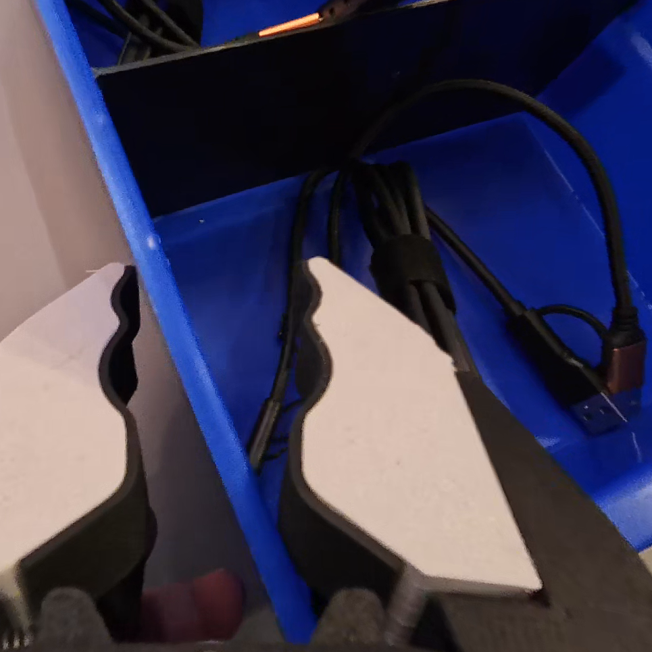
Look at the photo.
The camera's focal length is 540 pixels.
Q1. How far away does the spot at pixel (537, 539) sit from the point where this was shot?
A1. 7.3 cm

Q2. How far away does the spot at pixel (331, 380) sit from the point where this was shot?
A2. 9.2 cm

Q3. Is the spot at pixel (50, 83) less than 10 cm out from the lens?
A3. no

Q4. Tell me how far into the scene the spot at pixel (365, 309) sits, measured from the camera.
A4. 11.0 cm

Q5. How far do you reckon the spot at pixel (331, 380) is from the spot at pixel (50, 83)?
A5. 18.8 cm

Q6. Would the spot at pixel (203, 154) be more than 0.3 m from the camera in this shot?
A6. no

